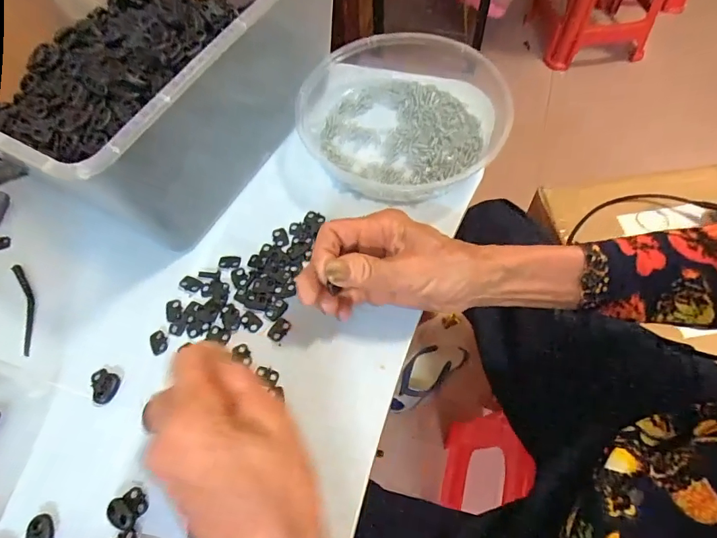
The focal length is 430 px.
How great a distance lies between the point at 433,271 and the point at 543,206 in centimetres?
46.7

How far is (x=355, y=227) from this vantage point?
29.8 cm

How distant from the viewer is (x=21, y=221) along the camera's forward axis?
15.46 inches

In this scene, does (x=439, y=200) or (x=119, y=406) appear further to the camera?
(x=439, y=200)

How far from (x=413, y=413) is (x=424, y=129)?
682mm

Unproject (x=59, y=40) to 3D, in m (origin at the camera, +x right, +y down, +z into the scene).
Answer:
(-0.304, -0.232, 0.437)

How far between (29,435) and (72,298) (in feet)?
0.351

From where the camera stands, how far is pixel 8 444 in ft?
0.978

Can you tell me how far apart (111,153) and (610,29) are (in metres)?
1.716

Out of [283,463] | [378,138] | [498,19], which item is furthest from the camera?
[498,19]

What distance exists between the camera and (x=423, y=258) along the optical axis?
0.926 feet

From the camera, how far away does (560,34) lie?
4.966ft

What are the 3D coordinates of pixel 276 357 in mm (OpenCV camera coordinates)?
(-61, 66, 323)

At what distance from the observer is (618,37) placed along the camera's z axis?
145.9 centimetres

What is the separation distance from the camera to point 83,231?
0.374m

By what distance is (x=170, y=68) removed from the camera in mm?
334

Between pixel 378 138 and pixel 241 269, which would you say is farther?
pixel 378 138

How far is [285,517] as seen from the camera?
18.6 cm

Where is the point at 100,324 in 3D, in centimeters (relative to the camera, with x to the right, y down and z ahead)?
(-20.7, 4.5, 34.5)

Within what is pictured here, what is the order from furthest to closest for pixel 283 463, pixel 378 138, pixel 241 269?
1. pixel 378 138
2. pixel 241 269
3. pixel 283 463

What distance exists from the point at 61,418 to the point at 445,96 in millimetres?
424

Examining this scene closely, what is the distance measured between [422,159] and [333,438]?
0.250 metres

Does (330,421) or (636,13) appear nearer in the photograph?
(330,421)
